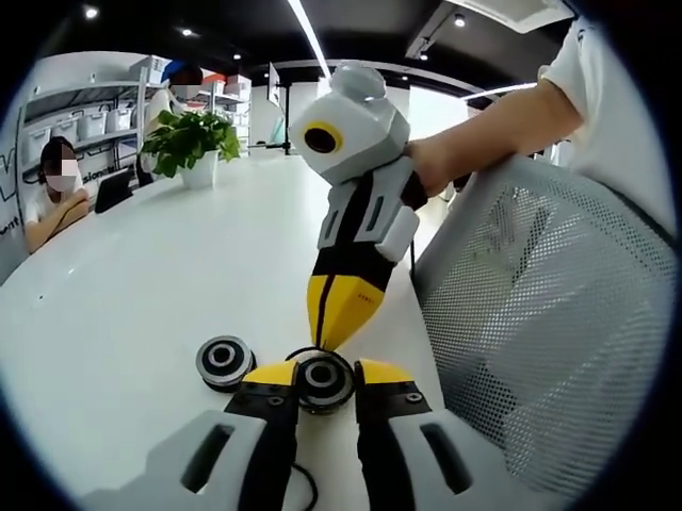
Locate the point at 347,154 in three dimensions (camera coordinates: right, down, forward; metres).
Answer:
(0.008, -0.071, 0.143)

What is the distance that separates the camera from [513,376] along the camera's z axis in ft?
0.361

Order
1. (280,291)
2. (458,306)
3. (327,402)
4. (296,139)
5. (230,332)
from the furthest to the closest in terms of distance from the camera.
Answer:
1. (280,291)
2. (458,306)
3. (230,332)
4. (296,139)
5. (327,402)

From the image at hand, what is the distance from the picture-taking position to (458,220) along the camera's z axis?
229 mm

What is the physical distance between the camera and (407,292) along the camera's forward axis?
9.32 inches

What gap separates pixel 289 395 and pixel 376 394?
1.38 inches

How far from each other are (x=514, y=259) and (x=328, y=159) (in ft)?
0.578

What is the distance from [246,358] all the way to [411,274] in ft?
0.694

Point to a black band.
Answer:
(201,362)

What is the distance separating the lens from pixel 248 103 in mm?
3760

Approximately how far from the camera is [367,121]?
12.1 centimetres

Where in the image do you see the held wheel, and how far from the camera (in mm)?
(323, 384), 120 mm

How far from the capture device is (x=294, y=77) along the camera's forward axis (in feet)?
13.953

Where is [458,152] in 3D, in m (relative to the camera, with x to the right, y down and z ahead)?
(0.123, -0.106, 0.183)

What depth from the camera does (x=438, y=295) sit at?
0.223 metres

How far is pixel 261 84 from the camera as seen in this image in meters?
4.366

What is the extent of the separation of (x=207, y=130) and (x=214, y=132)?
0.094 ft

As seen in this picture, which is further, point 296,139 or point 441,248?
point 441,248

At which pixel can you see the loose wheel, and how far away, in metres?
(227, 360), 0.126 metres

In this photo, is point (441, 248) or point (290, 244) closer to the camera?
point (441, 248)
